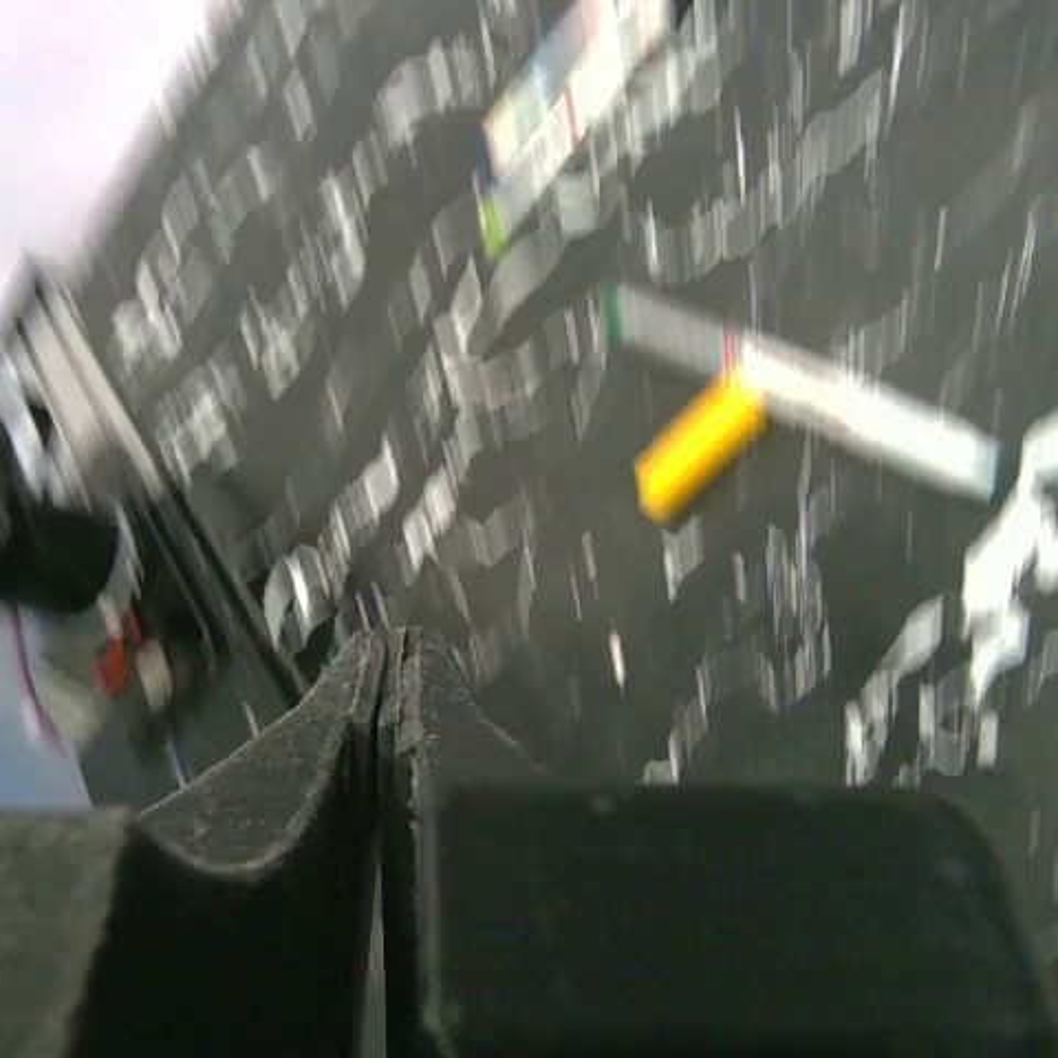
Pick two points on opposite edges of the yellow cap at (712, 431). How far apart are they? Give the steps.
True size ≈ 4.3 cm
Endpoints: (641, 503), (752, 392)
Size in pixels = sqrt((752 - 641)^2 + (503 - 392)^2) = 157 px
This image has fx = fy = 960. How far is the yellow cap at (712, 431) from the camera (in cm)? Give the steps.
Distance from the camera = focal length * true size / size in pixels = 960 * 4.3 / 157 = 26.3 cm
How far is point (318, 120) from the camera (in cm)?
47.5
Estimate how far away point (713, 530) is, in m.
0.268
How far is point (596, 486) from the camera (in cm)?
30.0
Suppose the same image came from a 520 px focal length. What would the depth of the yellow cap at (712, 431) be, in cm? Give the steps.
Distance from the camera = focal length * true size / size in pixels = 520 * 4.3 / 157 = 14.2 cm
